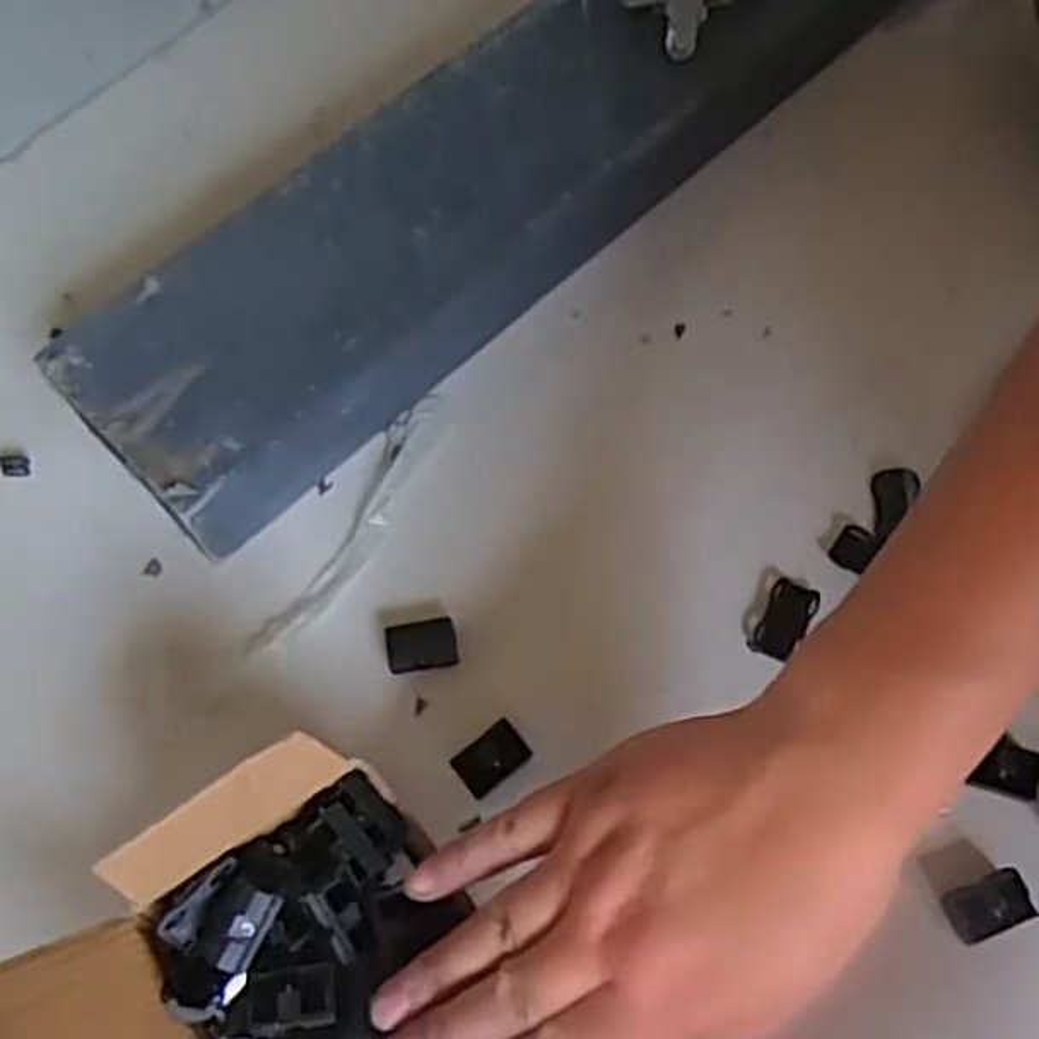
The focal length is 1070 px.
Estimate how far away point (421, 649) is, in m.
0.435
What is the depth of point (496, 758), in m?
0.415
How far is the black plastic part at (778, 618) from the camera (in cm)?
44.3
